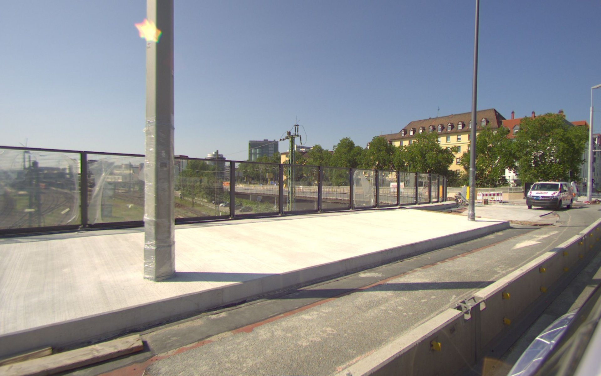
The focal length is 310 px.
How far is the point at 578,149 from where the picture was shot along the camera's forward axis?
58.1 meters

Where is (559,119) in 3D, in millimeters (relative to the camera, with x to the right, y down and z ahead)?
(51005, -12105, 60157)

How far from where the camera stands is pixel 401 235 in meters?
7.86

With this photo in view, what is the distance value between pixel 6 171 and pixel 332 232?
7.38 meters

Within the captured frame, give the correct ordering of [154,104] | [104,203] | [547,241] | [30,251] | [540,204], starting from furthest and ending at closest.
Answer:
[540,204]
[547,241]
[104,203]
[30,251]
[154,104]

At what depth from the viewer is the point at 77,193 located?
7.46m

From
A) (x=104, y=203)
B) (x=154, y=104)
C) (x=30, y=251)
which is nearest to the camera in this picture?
(x=154, y=104)

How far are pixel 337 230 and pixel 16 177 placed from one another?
7.50 meters

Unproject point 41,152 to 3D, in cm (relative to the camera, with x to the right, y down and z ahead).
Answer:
(-576, -69, 701)

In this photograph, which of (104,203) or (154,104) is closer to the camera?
(154,104)

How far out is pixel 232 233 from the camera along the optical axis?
741 cm

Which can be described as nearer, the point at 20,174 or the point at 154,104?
the point at 154,104

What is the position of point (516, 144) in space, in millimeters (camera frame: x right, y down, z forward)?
(44547, -7834, 62952)

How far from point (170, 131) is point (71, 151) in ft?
15.4

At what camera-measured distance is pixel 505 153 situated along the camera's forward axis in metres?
68.5

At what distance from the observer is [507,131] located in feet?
227

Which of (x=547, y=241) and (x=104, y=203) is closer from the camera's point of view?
(x=104, y=203)

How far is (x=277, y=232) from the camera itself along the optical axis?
304 inches

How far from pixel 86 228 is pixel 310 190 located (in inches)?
2424

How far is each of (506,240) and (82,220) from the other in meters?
11.3

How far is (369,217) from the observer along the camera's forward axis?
1111cm

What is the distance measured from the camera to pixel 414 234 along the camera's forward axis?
8182 millimetres

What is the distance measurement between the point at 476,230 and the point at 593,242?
302cm
